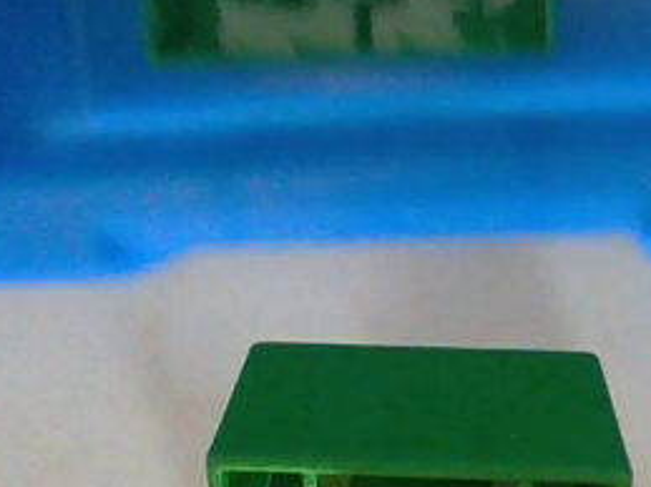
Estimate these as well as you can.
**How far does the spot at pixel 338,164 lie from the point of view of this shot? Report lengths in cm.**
13 cm

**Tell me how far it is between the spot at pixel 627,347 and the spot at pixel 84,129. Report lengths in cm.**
11 cm

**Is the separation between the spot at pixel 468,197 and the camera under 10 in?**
yes

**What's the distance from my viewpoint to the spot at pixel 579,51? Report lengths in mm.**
164 mm

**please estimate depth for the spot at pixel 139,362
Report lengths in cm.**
20 cm

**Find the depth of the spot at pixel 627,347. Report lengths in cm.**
18 cm

